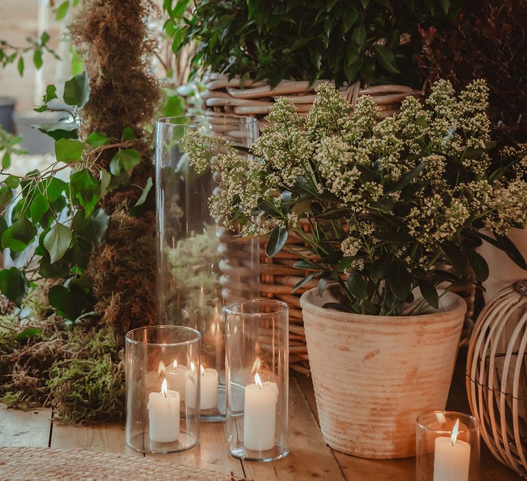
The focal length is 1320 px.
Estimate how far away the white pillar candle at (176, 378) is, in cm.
214.1
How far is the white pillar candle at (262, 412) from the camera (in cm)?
212.3
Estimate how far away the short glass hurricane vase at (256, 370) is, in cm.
214.0
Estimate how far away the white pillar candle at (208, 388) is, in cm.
227.8
